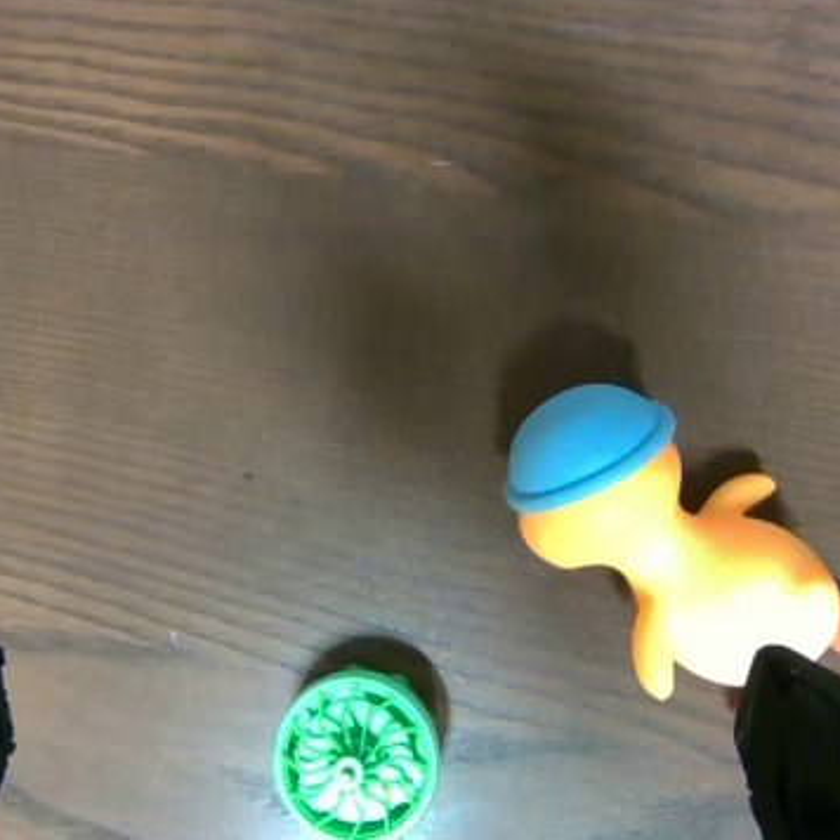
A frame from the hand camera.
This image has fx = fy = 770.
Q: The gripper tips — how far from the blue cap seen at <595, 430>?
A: 13.9 cm.
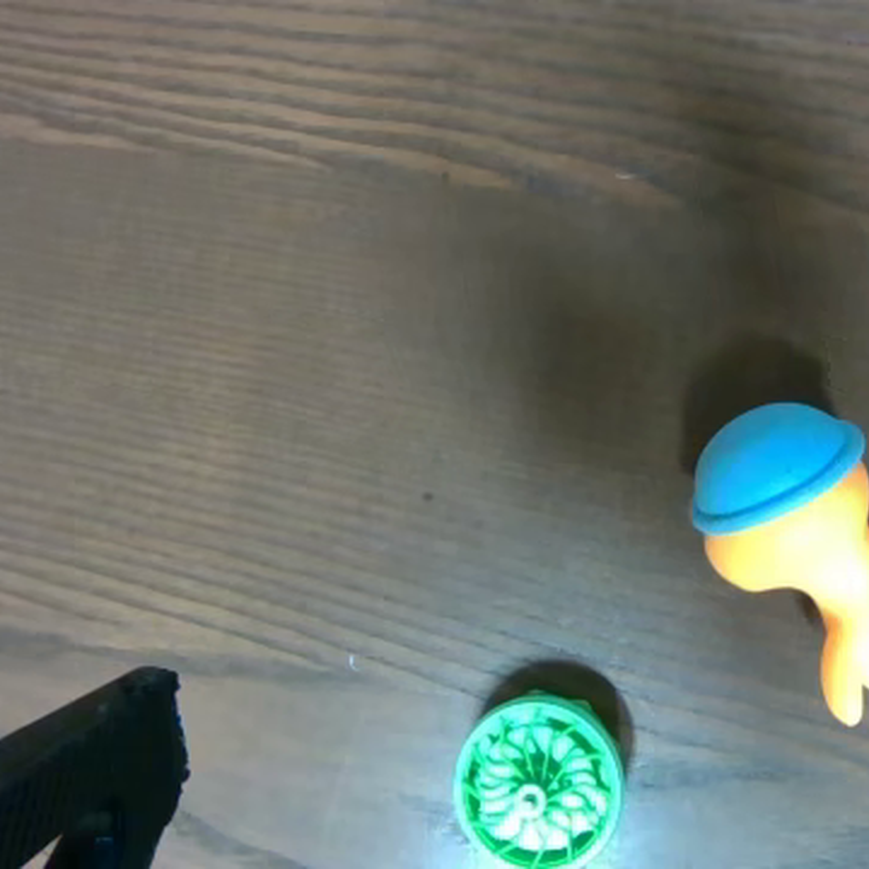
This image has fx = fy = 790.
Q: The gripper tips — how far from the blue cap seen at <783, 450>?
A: 13.9 cm.
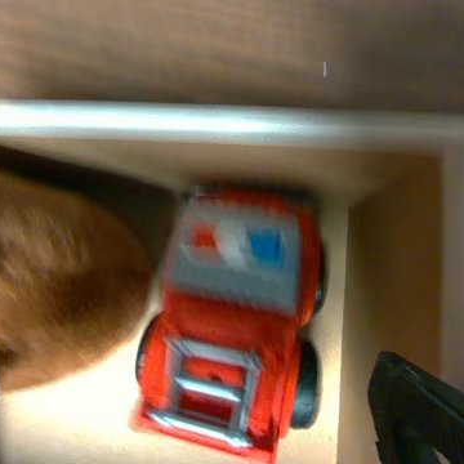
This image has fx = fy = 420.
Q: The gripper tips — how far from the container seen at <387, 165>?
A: 8.6 cm.
